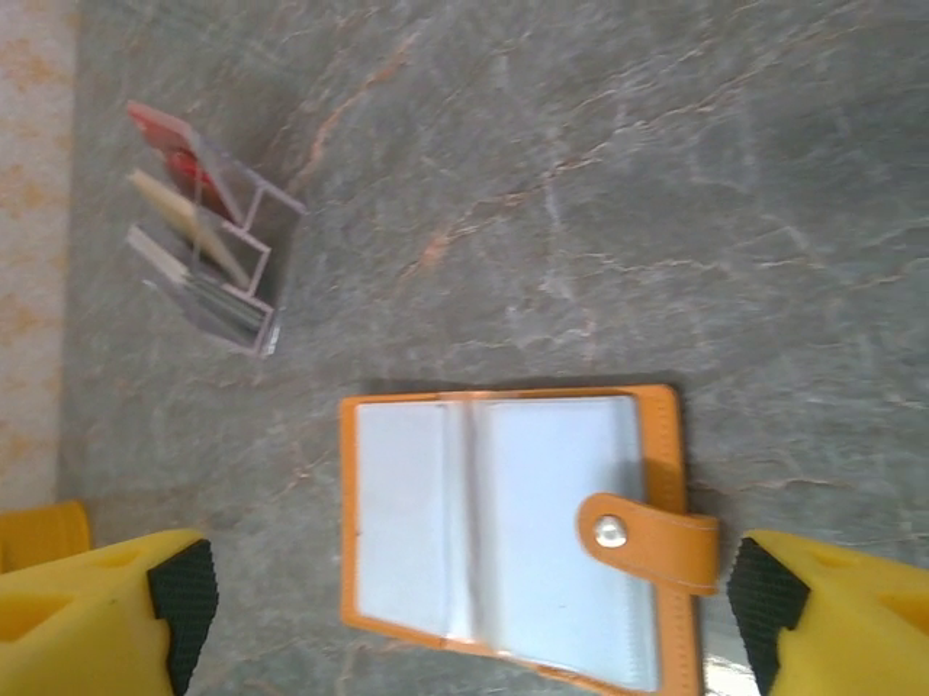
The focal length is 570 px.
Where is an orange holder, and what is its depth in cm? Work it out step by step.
Location: (494, 522)
Edges: (528, 390), (531, 667)
Span in pixels = √((531 - 528)² + (667 - 390)²) = 277 px
True span ≈ 9.9 cm
Distance from the camera = focal length × true span / span in pixels = 570 × 9.9 / 277 = 20.4 cm
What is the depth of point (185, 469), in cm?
40.4
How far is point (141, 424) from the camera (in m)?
0.46
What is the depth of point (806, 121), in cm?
16.1
